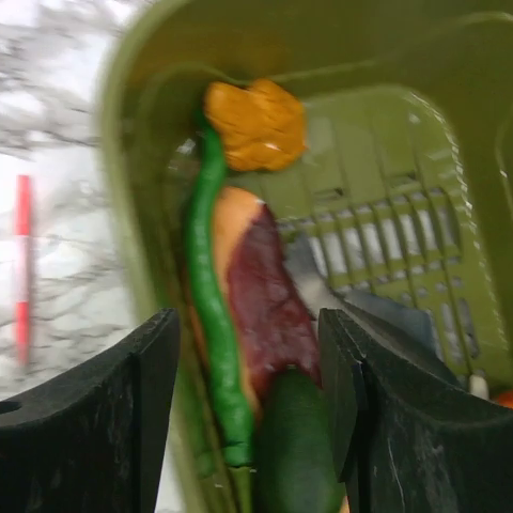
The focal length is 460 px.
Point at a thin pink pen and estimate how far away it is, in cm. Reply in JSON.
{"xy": [24, 184], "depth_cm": 34.2}
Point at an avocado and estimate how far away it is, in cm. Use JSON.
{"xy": [297, 486], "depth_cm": 26.4}
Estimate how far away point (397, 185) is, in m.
0.372
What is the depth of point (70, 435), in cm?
6.3
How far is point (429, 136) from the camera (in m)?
0.378
